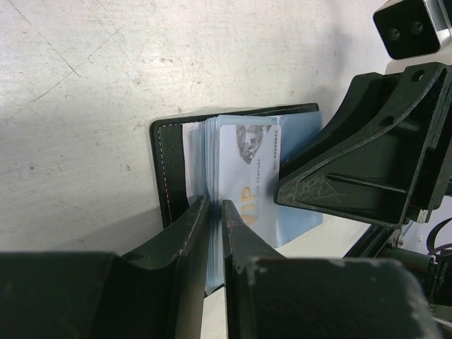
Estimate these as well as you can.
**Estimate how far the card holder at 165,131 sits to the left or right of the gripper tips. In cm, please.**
2.4 centimetres left, more or less.

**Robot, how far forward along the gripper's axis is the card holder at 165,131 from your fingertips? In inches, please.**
Roughly 0.8 inches.

